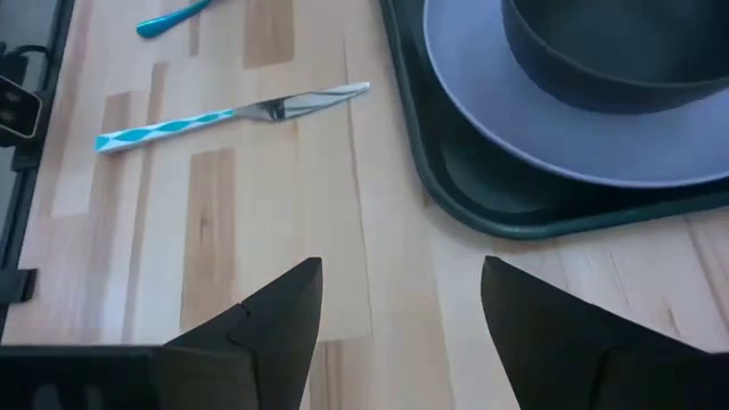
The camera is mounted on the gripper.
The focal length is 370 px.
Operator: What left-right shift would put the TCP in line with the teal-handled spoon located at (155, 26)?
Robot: Left by 0.207 m.
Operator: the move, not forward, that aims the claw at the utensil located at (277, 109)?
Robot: Left by 0.082 m, up by 0.025 m.
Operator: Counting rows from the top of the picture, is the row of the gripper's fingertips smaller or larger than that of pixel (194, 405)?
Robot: Smaller.
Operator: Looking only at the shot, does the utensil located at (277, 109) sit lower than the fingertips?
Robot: No.
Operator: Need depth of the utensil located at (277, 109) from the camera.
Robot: About 0.297 m.
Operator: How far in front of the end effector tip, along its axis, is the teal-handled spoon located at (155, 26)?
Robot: About 0.284 m.
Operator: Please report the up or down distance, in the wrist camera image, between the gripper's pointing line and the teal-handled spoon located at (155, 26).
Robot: Up by 0.093 m.
